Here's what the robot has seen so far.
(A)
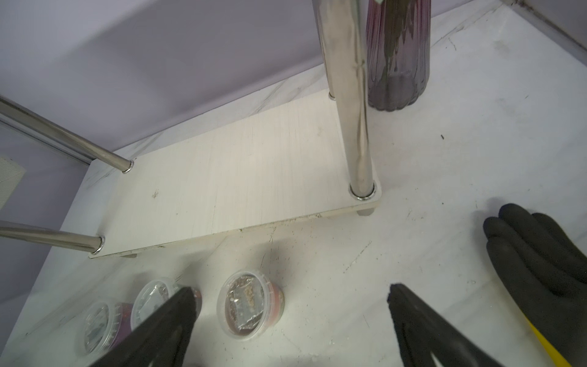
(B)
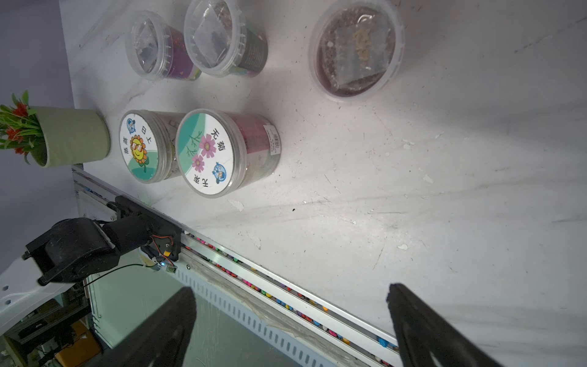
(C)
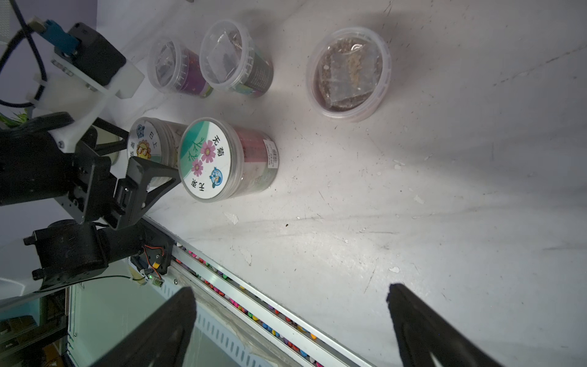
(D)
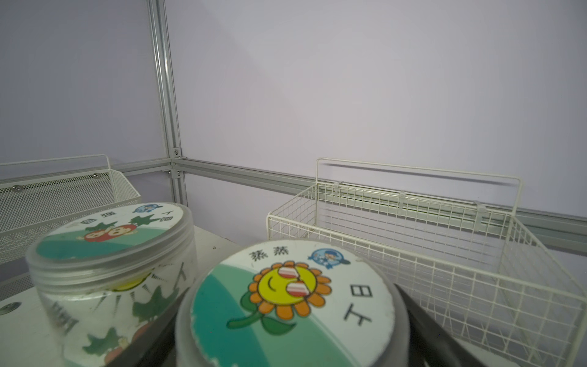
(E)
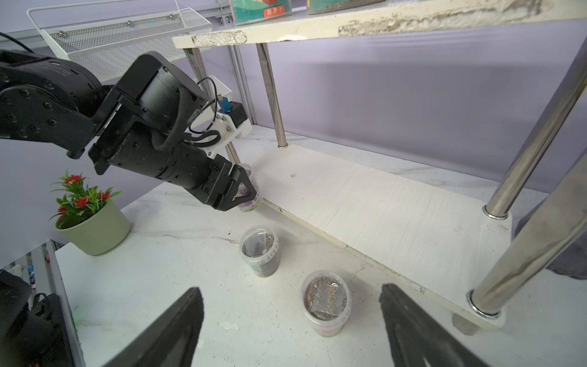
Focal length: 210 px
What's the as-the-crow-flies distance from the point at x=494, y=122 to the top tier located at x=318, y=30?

approximately 0.494 m

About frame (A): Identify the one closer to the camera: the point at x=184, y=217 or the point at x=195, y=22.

the point at x=184, y=217

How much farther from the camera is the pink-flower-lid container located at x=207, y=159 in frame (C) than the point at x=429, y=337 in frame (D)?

0.150 m

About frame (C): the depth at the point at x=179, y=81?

approximately 0.268 m

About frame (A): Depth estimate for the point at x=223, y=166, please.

approximately 0.349 m

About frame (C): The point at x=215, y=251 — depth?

approximately 0.337 m

